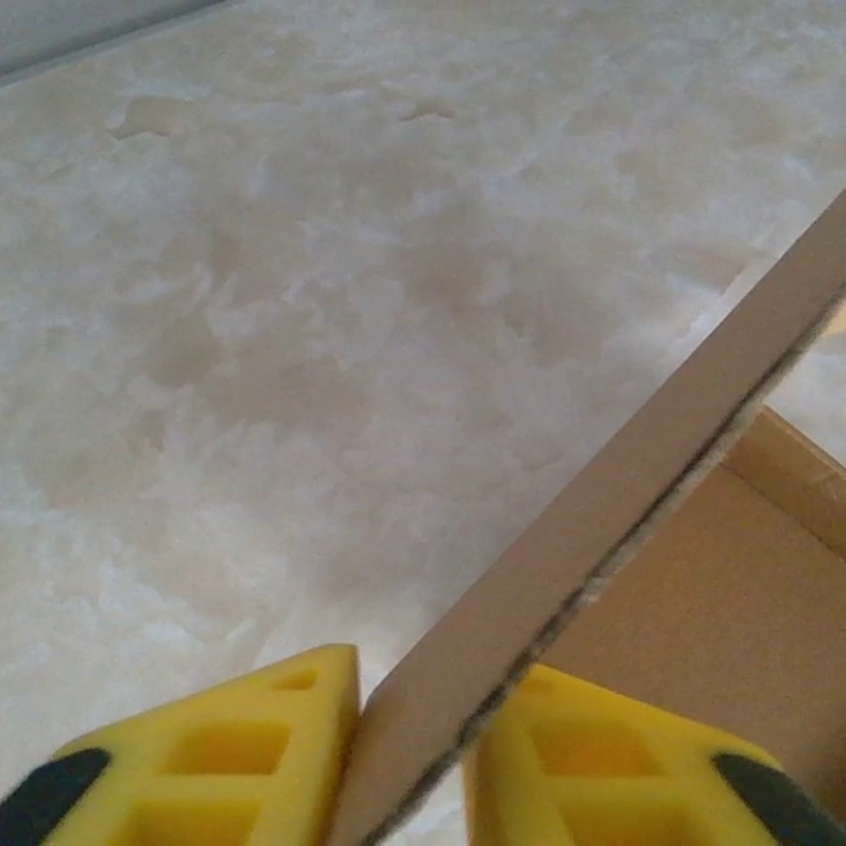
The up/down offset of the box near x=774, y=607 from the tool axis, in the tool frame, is 11.6 cm down.
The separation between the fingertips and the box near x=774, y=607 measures 24.2 cm.
